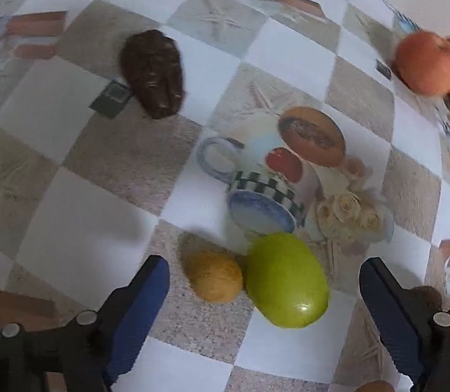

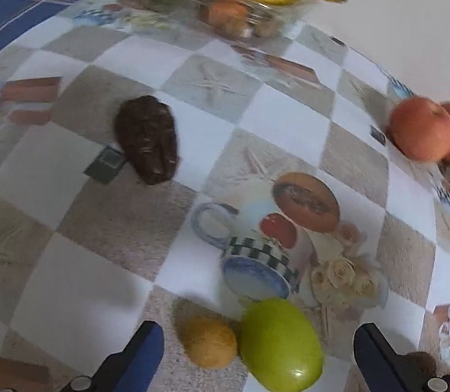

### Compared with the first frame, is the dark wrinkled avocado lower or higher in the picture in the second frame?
Lower.

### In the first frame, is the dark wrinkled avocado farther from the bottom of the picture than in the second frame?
Yes.

